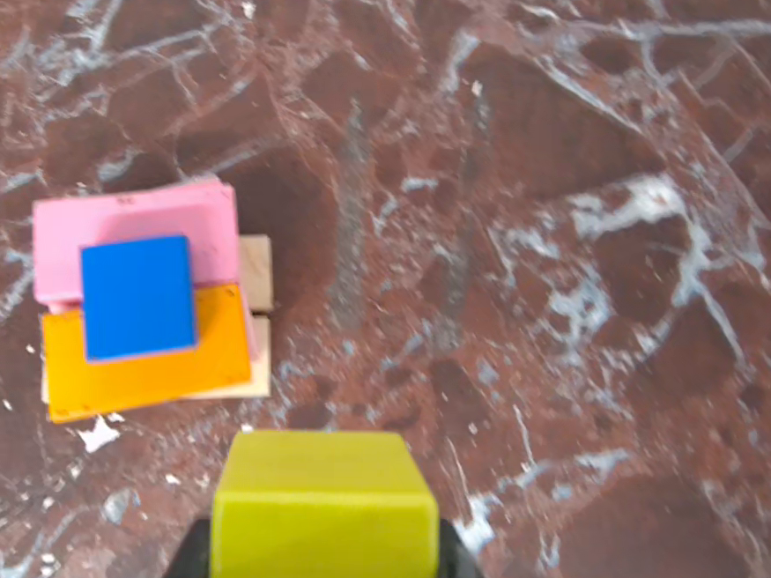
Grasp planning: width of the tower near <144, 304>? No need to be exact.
7 cm
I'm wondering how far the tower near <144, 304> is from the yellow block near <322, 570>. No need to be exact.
10 cm
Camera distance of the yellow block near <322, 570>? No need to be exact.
8 cm
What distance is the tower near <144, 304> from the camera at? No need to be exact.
17 cm
